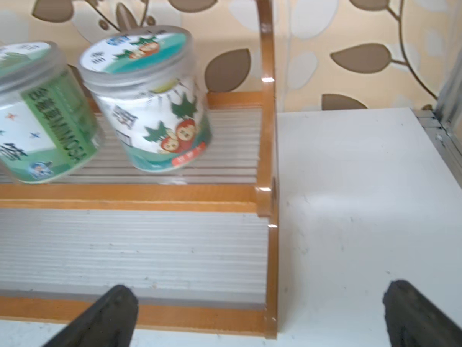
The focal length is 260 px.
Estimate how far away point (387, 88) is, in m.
0.499
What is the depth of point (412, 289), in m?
0.084
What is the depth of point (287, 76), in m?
0.499
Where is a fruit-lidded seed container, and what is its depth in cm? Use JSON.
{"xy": [138, 69], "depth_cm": 16.8}
